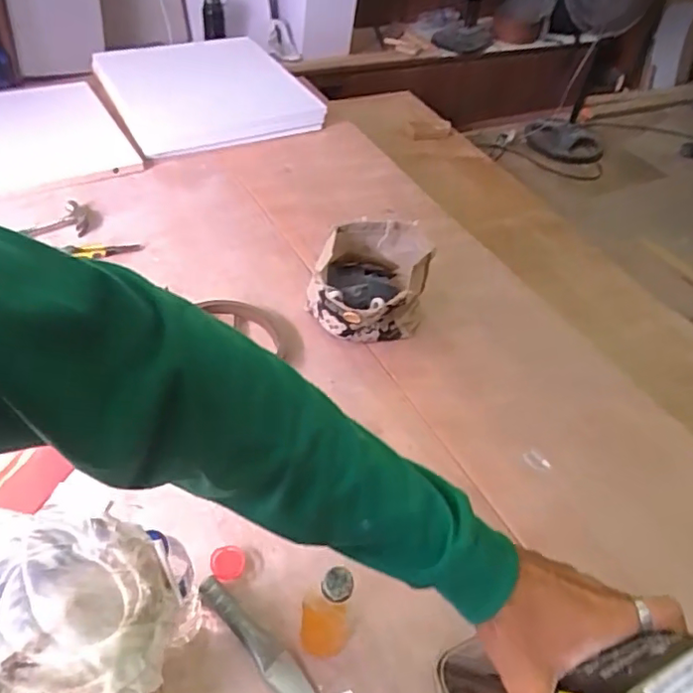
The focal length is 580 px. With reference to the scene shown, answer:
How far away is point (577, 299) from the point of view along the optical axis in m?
1.678

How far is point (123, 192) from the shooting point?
1352mm

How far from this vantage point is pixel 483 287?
117.1 cm

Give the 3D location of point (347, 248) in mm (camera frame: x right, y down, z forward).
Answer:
(3, -180, 1068)

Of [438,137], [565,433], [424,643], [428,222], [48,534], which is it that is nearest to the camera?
[48,534]

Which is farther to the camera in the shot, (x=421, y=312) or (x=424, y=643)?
(x=421, y=312)

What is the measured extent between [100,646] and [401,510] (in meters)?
0.263

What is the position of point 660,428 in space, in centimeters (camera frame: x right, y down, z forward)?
(54.6, 14.2, 100.7)

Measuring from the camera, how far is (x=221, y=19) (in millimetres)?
2488

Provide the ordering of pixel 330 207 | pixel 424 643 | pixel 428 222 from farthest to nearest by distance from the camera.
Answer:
pixel 330 207 > pixel 428 222 > pixel 424 643

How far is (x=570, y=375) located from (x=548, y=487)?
0.886ft

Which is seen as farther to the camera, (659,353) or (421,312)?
(659,353)

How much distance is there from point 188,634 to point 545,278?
1.415 m

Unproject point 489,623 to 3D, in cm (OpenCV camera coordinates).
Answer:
(8.2, 15.8, 33.2)

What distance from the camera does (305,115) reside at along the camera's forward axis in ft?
5.046

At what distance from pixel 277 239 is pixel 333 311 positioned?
1.015ft

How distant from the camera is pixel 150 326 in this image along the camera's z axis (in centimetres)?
27.1

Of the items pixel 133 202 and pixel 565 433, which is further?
pixel 133 202

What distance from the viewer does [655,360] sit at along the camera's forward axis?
5.071 feet

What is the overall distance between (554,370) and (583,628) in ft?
2.533

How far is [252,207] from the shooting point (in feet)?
4.252

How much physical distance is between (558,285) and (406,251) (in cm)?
81.2

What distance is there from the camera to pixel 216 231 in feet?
3.971
